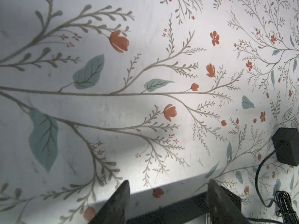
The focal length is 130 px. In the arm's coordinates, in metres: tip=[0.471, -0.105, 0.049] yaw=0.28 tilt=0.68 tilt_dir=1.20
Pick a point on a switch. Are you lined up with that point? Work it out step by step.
Switch: at (173, 211)
Spot straight below the gripper: (152, 173)
Gap right in the picture ≈ 0.020 m
Gap up in the picture ≈ -0.036 m
Picture right, in the arm's axes = (cos(yaw), sin(yaw)) = (cos(0.28), sin(0.28)) = (0.961, 0.276)
Picture up, in the arm's axes = (-sin(yaw), cos(yaw)) = (-0.276, 0.961)
Move = gap right * picture right + gap up * picture up = 0.020 * (0.961, 0.276) + (-0.036) * (-0.276, 0.961) = (0.029, -0.029) m
Goal = tip + move = (0.471, -0.105) + (0.029, -0.029) = (0.500, -0.134) m
Length of the move = sqrt(0.029^2 + (-0.029)^2) = 0.041 m
Lined up (within 0.02 m)? 0.041 >= 0.02, so no
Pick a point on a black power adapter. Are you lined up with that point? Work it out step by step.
Black power adapter: at (287, 149)
Spot straight below the gripper: (152, 173)
Gap right in the picture ≈ 0.227 m
Gap up in the picture ≈ 0.002 m
Picture right, in the arm's axes = (cos(yaw), sin(yaw)) = (cos(0.28), sin(0.28)) = (0.961, 0.276)
Picture up, in the arm's axes = (-sin(yaw), cos(yaw)) = (-0.276, 0.961)
Move = gap right * picture right + gap up * picture up = 0.227 * (0.961, 0.276) + 0.002 * (-0.276, 0.961) = (0.218, 0.065) m
Goal = tip + move = (0.471, -0.105) + (0.218, 0.065) = (0.689, -0.040) m
Length of the move = sqrt(0.218^2 + 0.065^2) = 0.227 m
Lined up (within 0.02 m)? 0.227 >= 0.02, so no
